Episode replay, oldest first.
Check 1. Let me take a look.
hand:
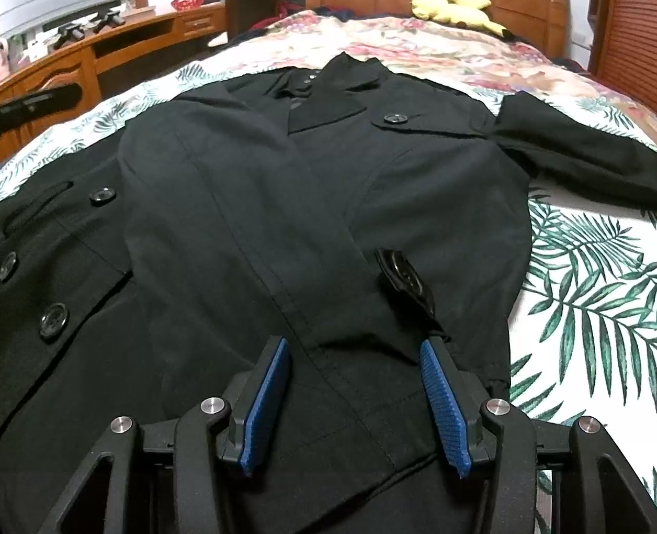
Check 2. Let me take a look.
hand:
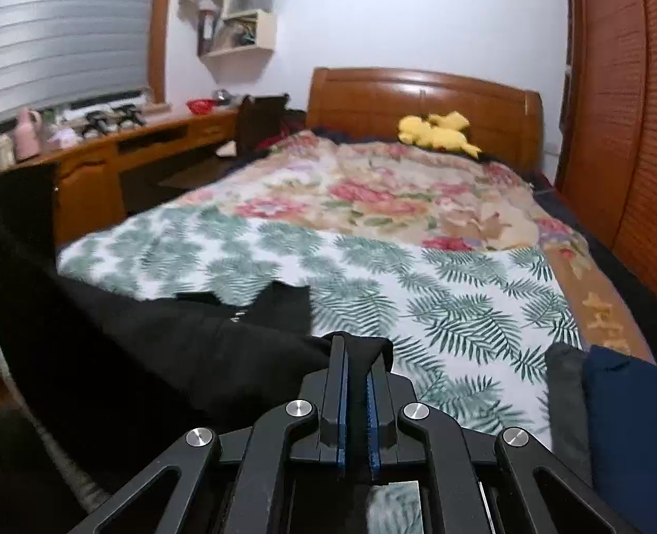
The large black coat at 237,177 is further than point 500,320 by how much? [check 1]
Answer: The large black coat at 237,177 sits 78 millimetres further back.
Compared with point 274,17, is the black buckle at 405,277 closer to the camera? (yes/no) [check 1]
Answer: yes
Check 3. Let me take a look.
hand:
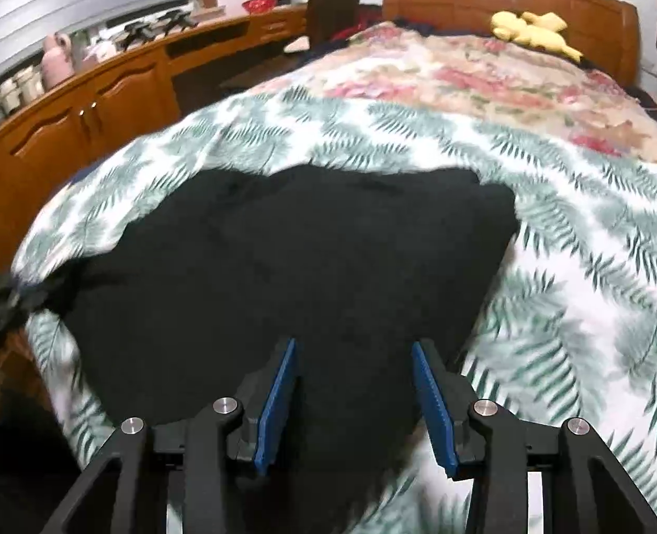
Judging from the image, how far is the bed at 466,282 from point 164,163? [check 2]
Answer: Somewhere around 1693 millimetres.
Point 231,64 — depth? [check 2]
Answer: Maybe 2076 millimetres.
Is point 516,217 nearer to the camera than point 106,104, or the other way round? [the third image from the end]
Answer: Pretty sure it's point 516,217.
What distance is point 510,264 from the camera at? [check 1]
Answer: Somewhere near 151 millimetres.
